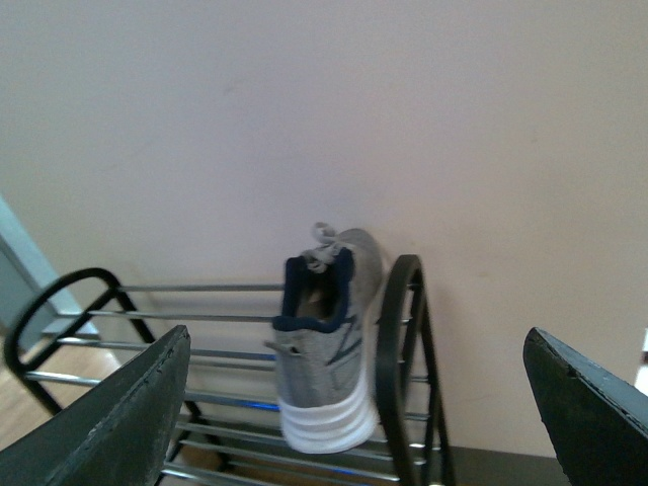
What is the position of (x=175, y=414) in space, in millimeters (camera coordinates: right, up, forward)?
(-34, -38, 92)

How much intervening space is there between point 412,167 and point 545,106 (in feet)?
0.45

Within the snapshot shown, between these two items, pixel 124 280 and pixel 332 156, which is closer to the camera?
pixel 332 156

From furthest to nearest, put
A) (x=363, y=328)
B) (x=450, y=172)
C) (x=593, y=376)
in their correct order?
(x=450, y=172), (x=363, y=328), (x=593, y=376)

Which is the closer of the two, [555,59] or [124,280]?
[555,59]

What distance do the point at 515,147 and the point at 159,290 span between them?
54.6 centimetres

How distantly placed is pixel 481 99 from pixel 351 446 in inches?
13.11

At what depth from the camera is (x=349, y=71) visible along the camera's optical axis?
405mm

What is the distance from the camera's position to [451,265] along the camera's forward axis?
488 mm

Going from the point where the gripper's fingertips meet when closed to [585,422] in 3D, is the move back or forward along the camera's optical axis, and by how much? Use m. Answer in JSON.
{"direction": "back", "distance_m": 0.022}

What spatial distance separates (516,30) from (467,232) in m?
0.20

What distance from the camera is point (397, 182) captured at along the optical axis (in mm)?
453

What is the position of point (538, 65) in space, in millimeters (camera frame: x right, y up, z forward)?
(193, 165, 361)

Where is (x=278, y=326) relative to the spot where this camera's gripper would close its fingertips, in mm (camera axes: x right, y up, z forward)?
(-38, -30, 169)

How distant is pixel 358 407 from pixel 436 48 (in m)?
0.33

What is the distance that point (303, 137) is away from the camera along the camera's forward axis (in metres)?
0.46

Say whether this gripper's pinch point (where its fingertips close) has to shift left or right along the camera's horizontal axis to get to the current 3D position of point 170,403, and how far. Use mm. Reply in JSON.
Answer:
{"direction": "left", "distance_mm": 41}

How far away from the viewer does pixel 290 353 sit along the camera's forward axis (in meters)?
0.27

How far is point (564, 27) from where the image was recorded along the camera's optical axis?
340mm

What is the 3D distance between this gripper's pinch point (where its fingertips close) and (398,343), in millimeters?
247

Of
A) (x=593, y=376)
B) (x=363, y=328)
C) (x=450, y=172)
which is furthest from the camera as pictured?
(x=450, y=172)

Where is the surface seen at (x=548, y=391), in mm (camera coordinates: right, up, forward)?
(50, -32, 89)

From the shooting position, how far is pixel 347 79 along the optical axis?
16.12 inches

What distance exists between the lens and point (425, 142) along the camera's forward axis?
1.388ft

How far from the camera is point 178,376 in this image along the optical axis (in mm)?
91

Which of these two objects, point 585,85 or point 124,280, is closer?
point 585,85

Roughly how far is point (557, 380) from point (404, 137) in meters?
0.37
